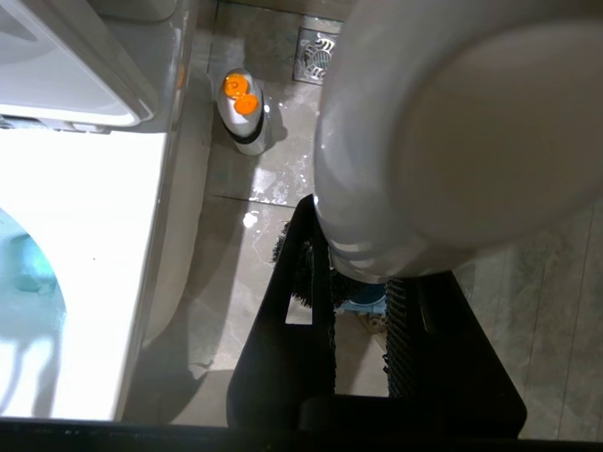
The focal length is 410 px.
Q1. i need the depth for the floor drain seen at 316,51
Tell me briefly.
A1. Depth: 78.1 centimetres.

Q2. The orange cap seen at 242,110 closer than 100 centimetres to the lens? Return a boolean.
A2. True

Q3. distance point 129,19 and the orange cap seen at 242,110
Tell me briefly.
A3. 18.5 centimetres or so.

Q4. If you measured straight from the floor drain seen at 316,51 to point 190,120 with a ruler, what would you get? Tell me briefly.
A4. Looks like 29.0 centimetres.

